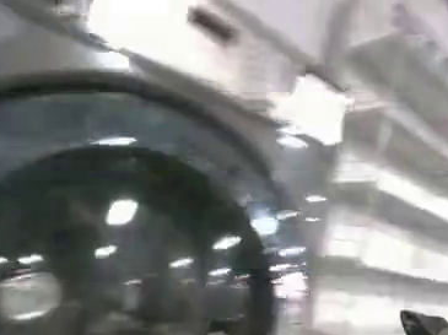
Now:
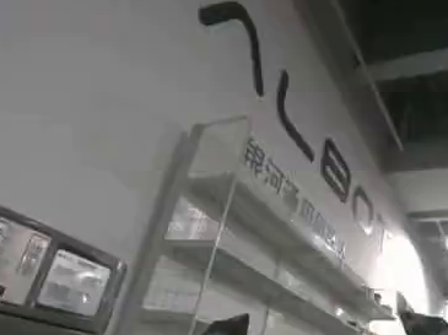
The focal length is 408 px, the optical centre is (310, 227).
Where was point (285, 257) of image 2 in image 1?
[443, 131]
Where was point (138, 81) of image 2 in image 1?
out of view
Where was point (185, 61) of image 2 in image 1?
out of view
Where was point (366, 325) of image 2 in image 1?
out of view
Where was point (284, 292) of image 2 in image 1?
out of view
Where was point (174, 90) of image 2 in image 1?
out of view
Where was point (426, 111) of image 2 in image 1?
out of view
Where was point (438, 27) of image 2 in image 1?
out of view
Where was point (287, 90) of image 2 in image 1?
out of view
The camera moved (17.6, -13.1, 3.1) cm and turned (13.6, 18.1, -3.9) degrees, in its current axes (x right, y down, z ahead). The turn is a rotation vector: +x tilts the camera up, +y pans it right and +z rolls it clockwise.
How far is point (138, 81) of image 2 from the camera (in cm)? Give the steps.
Match in image 1: out of view, so can't triangulate
Estimated depth ≈ 178.6 cm
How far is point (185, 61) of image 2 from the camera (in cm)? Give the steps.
Match in image 1: out of view, so can't triangulate
Estimated depth ≈ 204.1 cm
